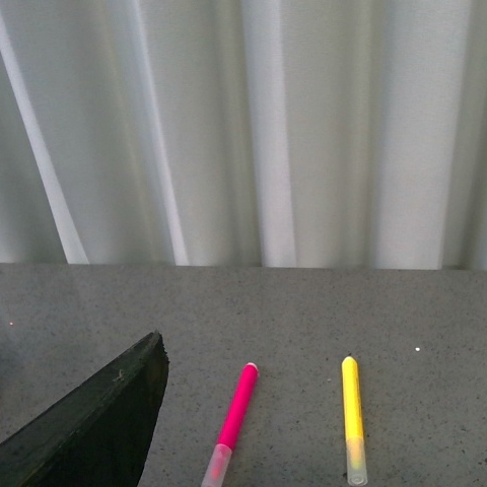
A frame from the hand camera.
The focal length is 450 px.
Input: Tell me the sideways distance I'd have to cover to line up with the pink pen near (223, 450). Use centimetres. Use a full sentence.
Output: Laterally, the pink pen near (223, 450) lies away from the gripper tips by 7.8 centimetres to the left.
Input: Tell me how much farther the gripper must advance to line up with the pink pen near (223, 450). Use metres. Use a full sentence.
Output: Along the gripper's pointing direction, the pink pen near (223, 450) lies ahead of the fingertips by 0.155 metres.
